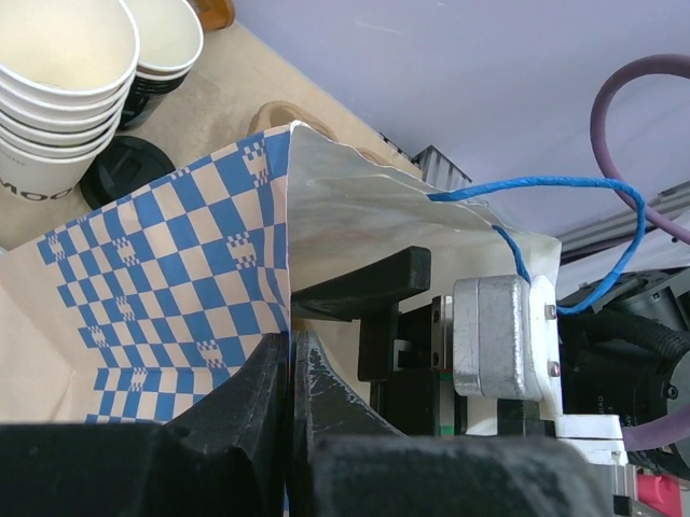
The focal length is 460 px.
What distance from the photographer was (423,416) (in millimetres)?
213

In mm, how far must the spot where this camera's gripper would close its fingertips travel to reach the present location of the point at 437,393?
91

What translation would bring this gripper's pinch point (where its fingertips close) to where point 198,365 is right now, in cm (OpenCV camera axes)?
(-4.3, 1.8, 3.9)

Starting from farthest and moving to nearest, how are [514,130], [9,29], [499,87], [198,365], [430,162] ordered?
[430,162] > [514,130] > [499,87] > [9,29] > [198,365]

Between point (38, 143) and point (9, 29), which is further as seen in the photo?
point (38, 143)

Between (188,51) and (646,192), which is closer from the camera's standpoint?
(188,51)

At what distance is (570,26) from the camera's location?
533mm

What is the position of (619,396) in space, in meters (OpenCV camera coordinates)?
(0.116, 0.059, 0.201)

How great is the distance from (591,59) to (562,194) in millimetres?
238

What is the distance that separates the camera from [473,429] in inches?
8.06

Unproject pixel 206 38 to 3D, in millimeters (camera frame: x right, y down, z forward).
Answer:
(-166, -264, 544)

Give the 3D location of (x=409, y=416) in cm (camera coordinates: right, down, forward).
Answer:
(3.0, 7.6, 22.5)

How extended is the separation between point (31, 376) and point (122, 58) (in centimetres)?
21.1

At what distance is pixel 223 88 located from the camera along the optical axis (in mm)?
538

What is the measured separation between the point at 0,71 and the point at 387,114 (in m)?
0.556

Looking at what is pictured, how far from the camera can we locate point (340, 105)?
0.664 m

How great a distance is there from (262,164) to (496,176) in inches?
27.19

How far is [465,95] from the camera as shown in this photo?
0.651 meters

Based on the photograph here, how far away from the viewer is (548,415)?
6.18 inches

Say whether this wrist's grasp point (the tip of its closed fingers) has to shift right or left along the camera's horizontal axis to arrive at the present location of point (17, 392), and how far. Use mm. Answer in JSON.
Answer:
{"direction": "left", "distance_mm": 201}

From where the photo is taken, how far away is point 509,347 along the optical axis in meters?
0.156

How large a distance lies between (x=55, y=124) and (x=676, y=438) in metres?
0.335

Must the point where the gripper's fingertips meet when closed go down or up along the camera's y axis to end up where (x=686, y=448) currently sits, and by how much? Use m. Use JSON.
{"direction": "down", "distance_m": 0.045}

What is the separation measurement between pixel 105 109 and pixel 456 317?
24.5cm

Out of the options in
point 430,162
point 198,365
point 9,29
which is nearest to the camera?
point 198,365

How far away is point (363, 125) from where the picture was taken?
0.683 metres

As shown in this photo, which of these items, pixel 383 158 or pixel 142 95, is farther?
pixel 383 158
